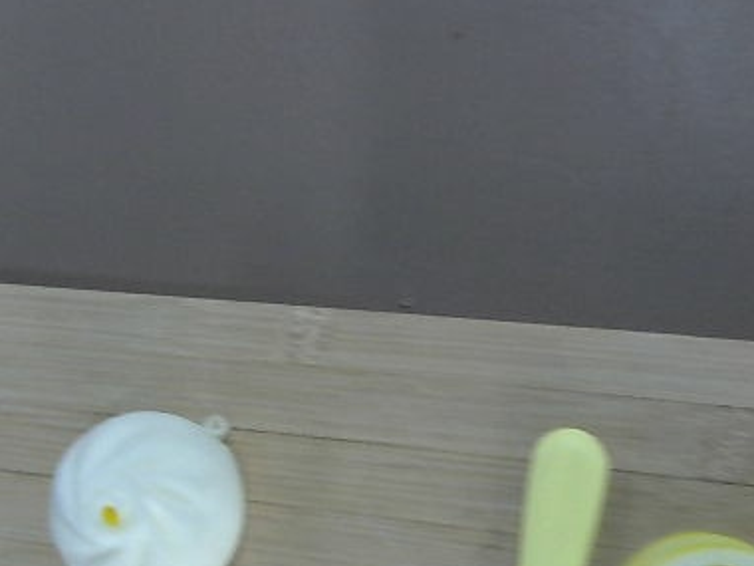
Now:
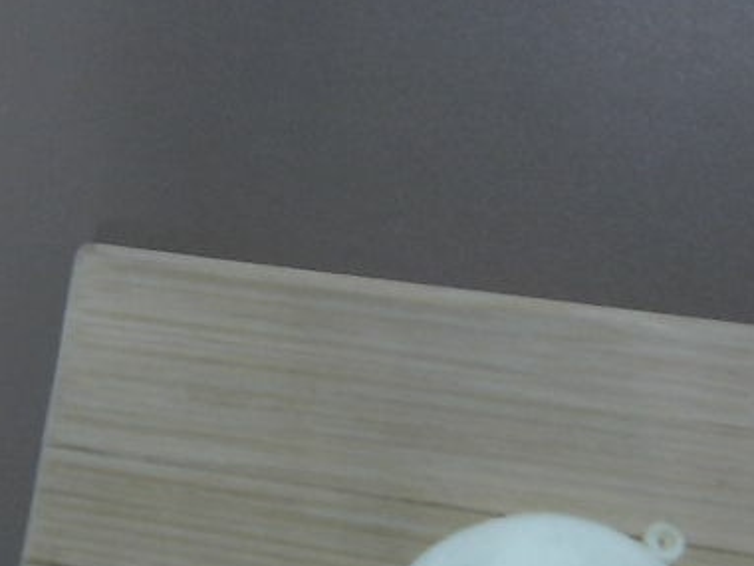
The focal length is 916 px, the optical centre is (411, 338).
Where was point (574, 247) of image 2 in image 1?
[164, 261]
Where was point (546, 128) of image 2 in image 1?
[149, 188]
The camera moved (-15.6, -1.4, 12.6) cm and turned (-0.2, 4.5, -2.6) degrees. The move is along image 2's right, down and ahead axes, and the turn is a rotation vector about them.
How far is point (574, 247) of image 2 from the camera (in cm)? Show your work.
Match in image 1: (164, 261)
Lens distortion: small
Corrected for the turn = (164, 261) rotated by (0.2, -4.5, 2.6) degrees = (89, 243)
Parallax in x = 89 − 574 = -485 px
Pixels from centre = 89 − 411 = -322 px
Depth = (focal length × move right − pixels from centre × move ahead) ÷ parallax = (916 × (-15.6) − (-322) × 12.6) ÷ (-485) = (-14289.6 − (-4057.2)) ÷ (-485) = -10232.4 ÷ (-485) = 21.1 cm
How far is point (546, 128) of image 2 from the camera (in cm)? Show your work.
Match in image 1: (149, 188)
Lens distortion: small
Corrected for the turn = (149, 188) rotated by (0.2, -4.5, 2.6) degrees = (76, 167)
Parallax in x = 76 − 546 = -470 px
Pixels from centre = 76 − 411 = -335 px
Depth = (focal length × move right − pixels from centre × move ahead) ÷ parallax = (916 × (-15.6) − (-335) × 12.6) ÷ (-470) = (-14289.6 − (-4221)) ÷ (-470) = -10068.6 ÷ (-470) = 21.4 cm
